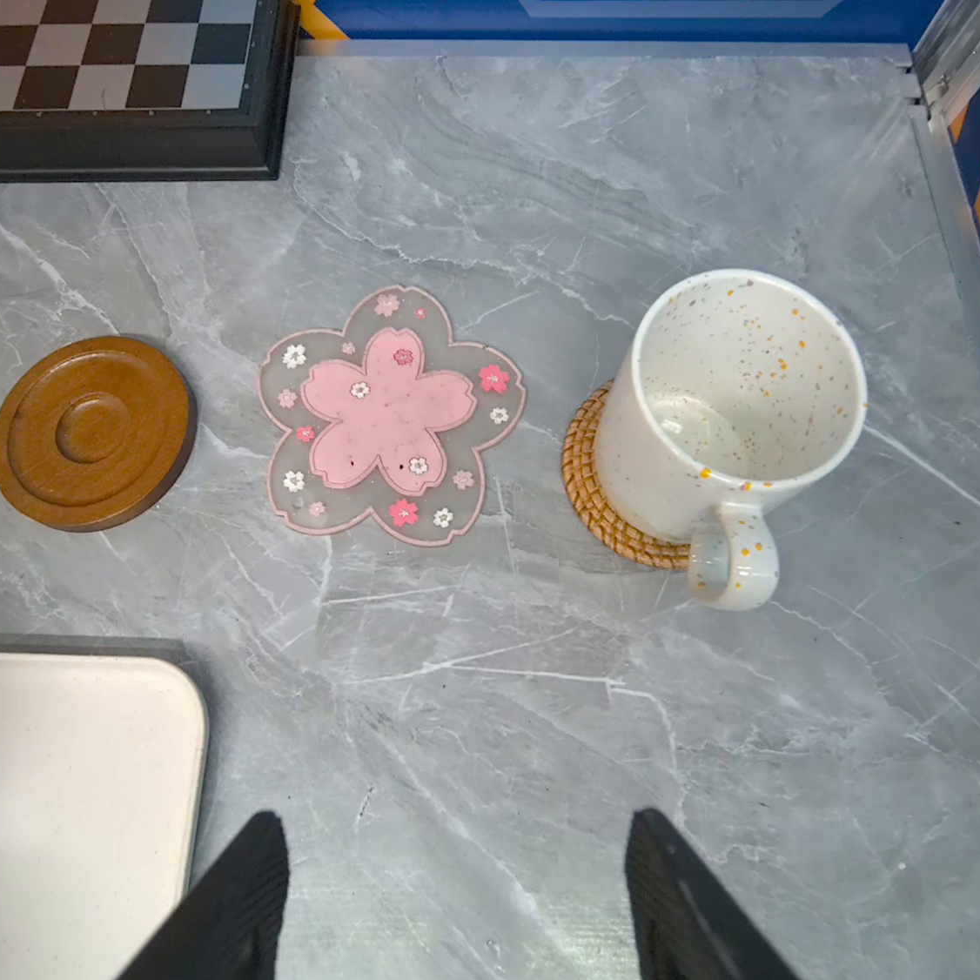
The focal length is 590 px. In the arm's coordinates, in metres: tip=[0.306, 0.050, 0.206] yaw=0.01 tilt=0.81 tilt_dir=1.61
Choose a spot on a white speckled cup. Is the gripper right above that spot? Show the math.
White speckled cup: at (735, 407)
Spot straight below the gripper: (465, 767)
Gap right in the picture: about 0.143 m
Gap up in the picture: about 0.161 m
Picture right, in the arm's axes = (cos(yaw), sin(yaw)) = (cos(0.01), sin(0.01)) = (1.000, 0.010)
Picture up, in the arm's axes = (-sin(yaw), cos(yaw)) = (-0.010, 1.000)
Move = gap right * picture right + gap up * picture up = 0.143 * (1.000, 0.010) + 0.161 * (-0.010, 1.000) = (0.141, 0.162) m
Target = tip + move = (0.306, 0.050) + (0.141, 0.162) = (0.447, 0.212) m
Length of the move = sqrt(0.141^2 + 0.162^2) = 0.215 m
Lined up (within 0.02 m)? 0.215 >= 0.02, so no
